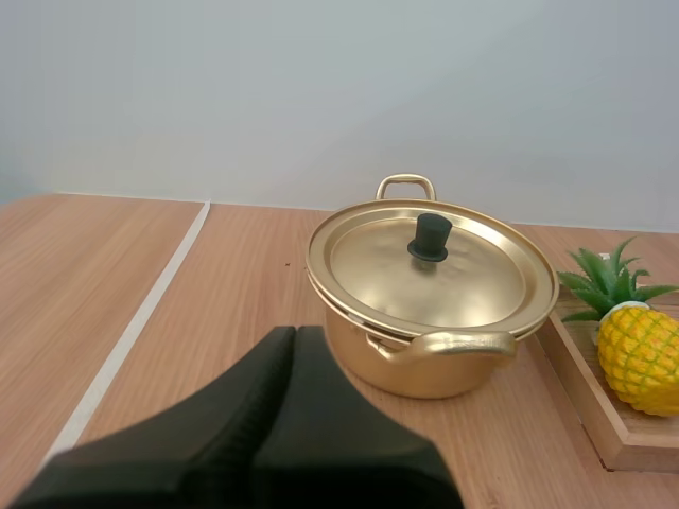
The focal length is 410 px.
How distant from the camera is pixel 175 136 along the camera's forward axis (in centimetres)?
44.6

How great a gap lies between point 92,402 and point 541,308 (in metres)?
0.282

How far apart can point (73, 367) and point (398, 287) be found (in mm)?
224

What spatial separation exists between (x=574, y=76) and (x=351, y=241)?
0.300m

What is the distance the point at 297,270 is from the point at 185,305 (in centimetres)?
10.4

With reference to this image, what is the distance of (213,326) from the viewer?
320mm

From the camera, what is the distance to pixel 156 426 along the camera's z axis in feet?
0.213

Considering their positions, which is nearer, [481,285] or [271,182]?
[481,285]

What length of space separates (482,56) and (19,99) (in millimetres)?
474

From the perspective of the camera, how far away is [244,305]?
34.2 cm

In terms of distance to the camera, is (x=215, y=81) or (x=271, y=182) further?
(x=271, y=182)

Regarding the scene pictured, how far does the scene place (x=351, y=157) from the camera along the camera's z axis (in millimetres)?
459

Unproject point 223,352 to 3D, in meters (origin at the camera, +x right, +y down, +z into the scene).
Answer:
(-0.090, 0.072, 0.298)

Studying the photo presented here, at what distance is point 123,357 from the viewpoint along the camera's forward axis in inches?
11.28

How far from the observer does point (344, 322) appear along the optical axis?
25.0 cm

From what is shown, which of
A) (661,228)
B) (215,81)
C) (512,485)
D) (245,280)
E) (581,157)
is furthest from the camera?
(661,228)

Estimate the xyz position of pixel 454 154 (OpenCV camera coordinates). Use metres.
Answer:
(0.119, -0.110, 0.456)

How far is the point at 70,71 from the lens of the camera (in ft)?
1.342

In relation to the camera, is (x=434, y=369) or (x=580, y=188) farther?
(x=580, y=188)

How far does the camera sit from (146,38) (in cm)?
39.3

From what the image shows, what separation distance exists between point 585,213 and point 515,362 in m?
0.278

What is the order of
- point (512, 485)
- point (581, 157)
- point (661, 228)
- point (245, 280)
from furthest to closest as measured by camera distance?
1. point (661, 228)
2. point (581, 157)
3. point (245, 280)
4. point (512, 485)

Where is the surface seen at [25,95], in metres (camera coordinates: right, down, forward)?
(-0.332, -0.163, 0.422)
